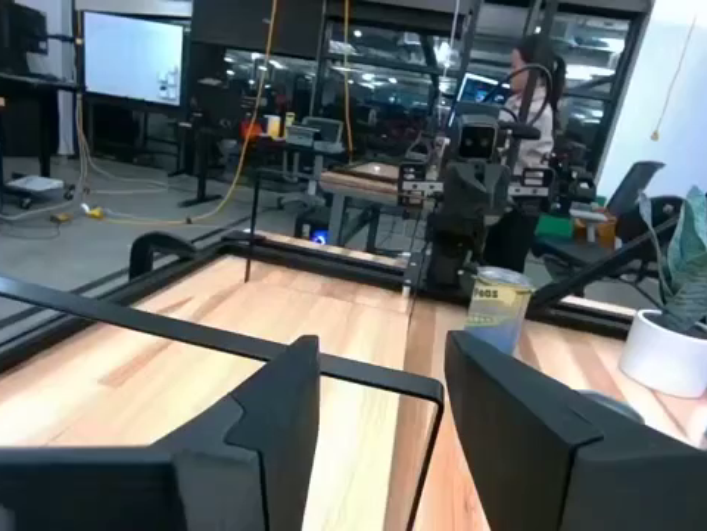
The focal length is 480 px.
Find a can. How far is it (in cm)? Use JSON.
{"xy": [501, 295], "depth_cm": 55.2}
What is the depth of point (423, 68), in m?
4.277
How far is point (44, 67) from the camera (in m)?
3.881
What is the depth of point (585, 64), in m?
4.377
